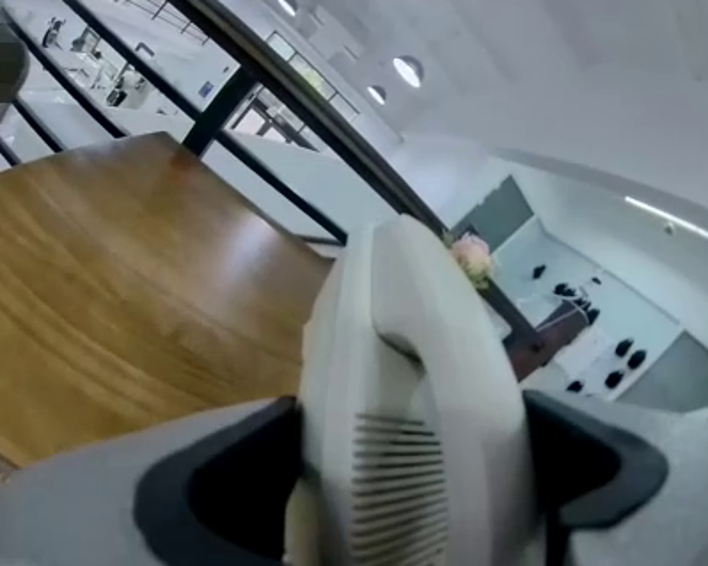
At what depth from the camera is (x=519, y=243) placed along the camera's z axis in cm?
390.7

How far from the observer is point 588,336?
2648mm

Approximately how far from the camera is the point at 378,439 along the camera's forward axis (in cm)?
7.7

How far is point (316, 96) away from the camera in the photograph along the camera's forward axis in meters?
0.615

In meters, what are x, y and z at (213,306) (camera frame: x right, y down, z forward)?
(-0.198, 0.033, 0.368)

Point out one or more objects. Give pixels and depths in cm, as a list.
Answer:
- ribbed handset (398,348): 8.8 cm

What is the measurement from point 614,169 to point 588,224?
246.6cm

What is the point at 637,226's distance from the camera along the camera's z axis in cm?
240.2

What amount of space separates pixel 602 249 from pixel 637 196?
2.280 m

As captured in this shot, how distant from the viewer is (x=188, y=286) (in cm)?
35.5

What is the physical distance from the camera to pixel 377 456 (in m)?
0.075

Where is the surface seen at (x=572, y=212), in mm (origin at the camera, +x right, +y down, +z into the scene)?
(3460, -1130, 3337)

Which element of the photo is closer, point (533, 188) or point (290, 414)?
point (290, 414)

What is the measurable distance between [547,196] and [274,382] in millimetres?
4803

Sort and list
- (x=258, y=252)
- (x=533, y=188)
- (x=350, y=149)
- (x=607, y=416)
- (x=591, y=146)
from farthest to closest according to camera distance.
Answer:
(x=533, y=188), (x=591, y=146), (x=350, y=149), (x=258, y=252), (x=607, y=416)

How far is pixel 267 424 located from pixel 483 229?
4.285 metres

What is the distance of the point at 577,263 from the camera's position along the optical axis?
3.184 meters
